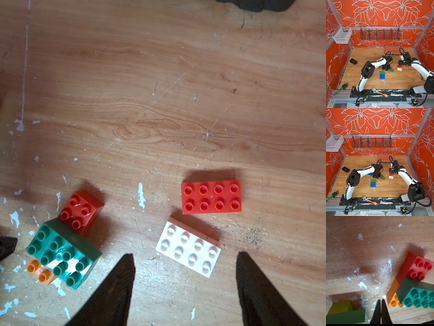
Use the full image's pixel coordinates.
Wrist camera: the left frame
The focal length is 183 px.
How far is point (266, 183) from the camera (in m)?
0.21
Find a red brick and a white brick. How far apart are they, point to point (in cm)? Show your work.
Red brick: at (211, 197), depth ≈ 19.7 cm
White brick: at (196, 249), depth ≈ 19.3 cm
Gap across the image ≈ 5.3 cm
Depth gap = 19.7 - 19.3 = 0.4 cm
Distance = √(gap across the image² + depth gap²) = √(5.3² + 0.4²) = 5.3 cm
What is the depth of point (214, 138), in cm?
21.7
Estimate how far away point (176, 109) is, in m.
0.22
